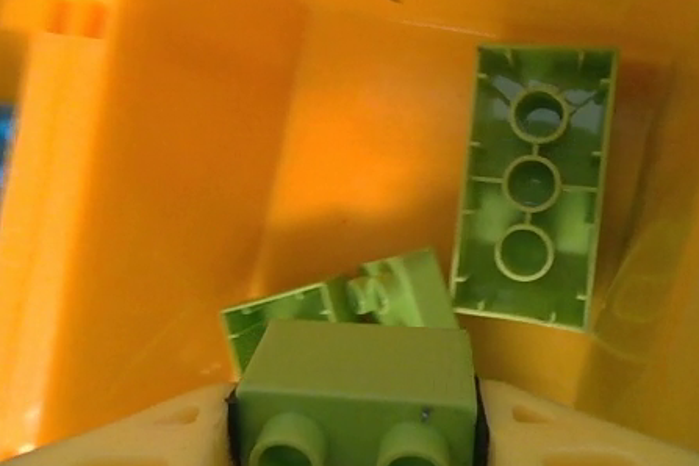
For a narrow frame that holds only half the photo, left or right, which half should go in so the lime green lego at (532,196) is excluded?
Left
Rotate the picture 90 degrees clockwise: which edge, bottom or top, is the lime green lego at (532,196) now closer to?
Bottom
